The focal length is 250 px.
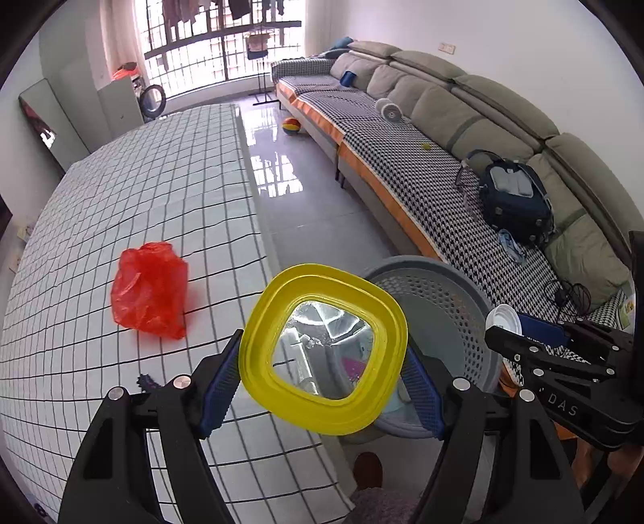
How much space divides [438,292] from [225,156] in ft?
1.681

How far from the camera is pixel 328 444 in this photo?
191 millimetres

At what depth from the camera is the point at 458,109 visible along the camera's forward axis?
3.425 ft

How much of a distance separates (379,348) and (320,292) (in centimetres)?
3.8

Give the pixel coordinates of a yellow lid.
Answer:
[322,346]

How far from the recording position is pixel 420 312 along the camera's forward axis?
0.448m

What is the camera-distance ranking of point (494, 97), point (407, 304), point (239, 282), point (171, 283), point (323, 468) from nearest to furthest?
point (323, 468)
point (171, 283)
point (239, 282)
point (407, 304)
point (494, 97)

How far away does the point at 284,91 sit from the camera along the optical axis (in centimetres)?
183.5

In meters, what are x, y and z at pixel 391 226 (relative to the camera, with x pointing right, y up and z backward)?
(0.315, 0.199, -1.088)

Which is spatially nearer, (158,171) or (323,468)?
(323,468)

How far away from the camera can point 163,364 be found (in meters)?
0.236

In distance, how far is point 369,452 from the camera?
0.741m

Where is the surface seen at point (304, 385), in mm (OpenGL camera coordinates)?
(-18, -118, -232)

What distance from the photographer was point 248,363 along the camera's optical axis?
0.321 feet

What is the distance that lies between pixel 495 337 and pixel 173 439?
0.642 ft

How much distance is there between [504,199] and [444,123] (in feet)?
2.226

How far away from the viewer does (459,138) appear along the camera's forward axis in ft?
3.441

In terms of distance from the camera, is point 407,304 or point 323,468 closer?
point 323,468
